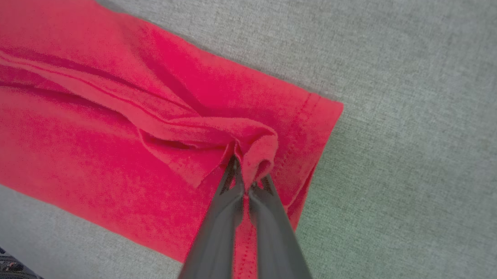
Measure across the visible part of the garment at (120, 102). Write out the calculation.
True span ≈ 13.3 cm
Edges: (74, 213), (153, 25)
Apparent span = √((153 − 74)² + (213 − 25)²) = 204 px
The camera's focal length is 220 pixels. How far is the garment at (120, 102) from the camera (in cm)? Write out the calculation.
Depth = focal length × true span / apparent span = 220 × 13.3 / 204 = 14.3 cm
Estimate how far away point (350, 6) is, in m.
0.128
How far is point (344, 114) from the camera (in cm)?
12.6
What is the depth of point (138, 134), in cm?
13.5
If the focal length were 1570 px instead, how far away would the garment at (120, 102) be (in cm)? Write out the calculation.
Depth = focal length × true span / apparent span = 1570 × 13.3 / 204 = 102.4 cm
